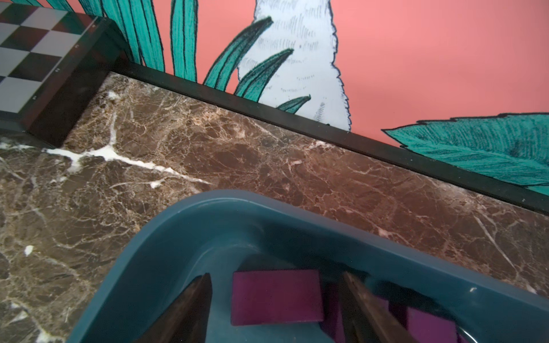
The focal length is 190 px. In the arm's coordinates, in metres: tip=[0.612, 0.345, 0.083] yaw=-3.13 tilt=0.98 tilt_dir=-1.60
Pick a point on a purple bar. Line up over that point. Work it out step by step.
Purple bar: at (275, 297)
Going straight down, the gripper lands at: (269, 287)
Gap right in the image ≈ 0.004 m
Gap up in the image ≈ -0.005 m
Image right, in the arm's axes = (cos(yaw), sin(yaw)) = (cos(-3.13), sin(-3.13)) = (-1.000, -0.012)
Image up, in the arm's axes = (-sin(yaw), cos(yaw)) = (0.012, -1.000)
Move = gap right · image right + gap up · image up = 0.004 · (-1.000, -0.012) + (-0.005) · (0.012, -1.000) = (-0.004, 0.005) m
Goal = tip + move = (0.612, 0.345) + (-0.004, 0.005) = (0.608, 0.350) m
Distance to move = √((-0.004)² + 0.005²) = 0.006 m
Lined up to begin with (within 0.02 m)? 0.006 < 0.02, so yes
